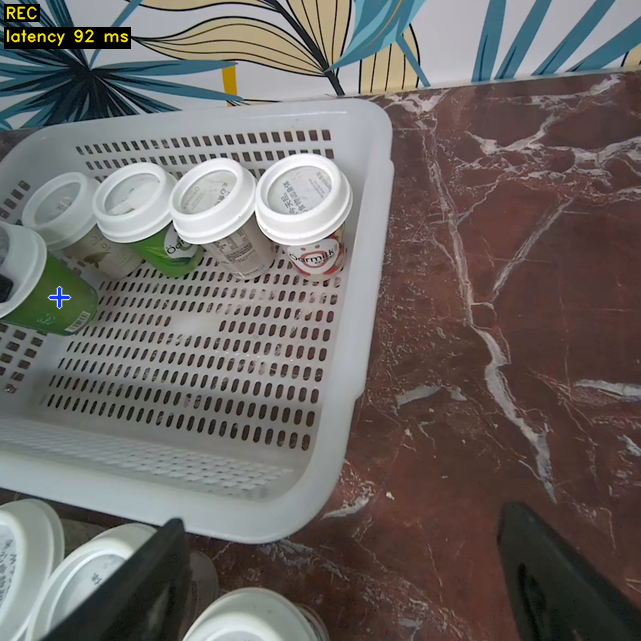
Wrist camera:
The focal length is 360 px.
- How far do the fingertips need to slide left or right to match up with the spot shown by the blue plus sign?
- My estimate is 224 millimeters left.
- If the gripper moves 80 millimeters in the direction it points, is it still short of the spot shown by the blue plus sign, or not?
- yes
